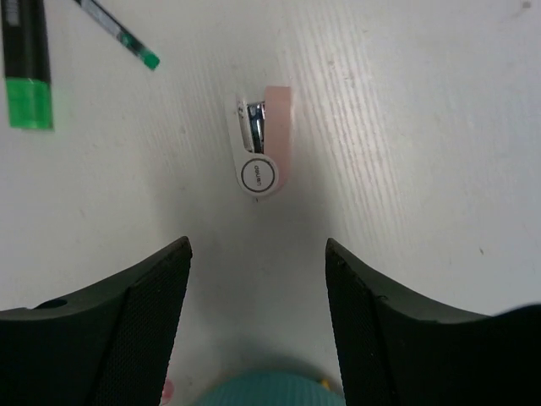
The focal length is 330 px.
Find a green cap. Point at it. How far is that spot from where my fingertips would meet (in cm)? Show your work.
Where the fingertips would meet: at (256, 245), depth: about 14.9 cm
Green cap: at (29, 95), depth: about 21.8 cm
Ahead = object depth - fingertip depth = 21.8 - 14.9 = 6.9 cm
Right of the fingertips: about -15.5 cm
Down from the fingertips: about -9.2 cm
Straight-line distance = sqrt(ahead^2 + right^2 + down^2) = sqrt(6.9^2 + (-15.5)^2 + (-9.2)^2) = 19.3 cm
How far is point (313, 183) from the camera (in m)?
0.225
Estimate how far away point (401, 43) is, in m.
0.202
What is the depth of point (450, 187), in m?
0.217
